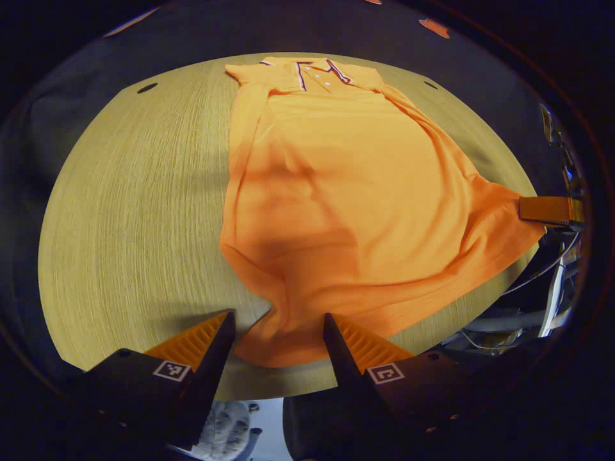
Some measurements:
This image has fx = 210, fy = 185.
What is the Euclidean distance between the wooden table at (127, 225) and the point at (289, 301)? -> roughly 6.8in
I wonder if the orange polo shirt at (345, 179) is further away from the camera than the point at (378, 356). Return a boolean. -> true
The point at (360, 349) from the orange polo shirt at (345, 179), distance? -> roughly 6.2in
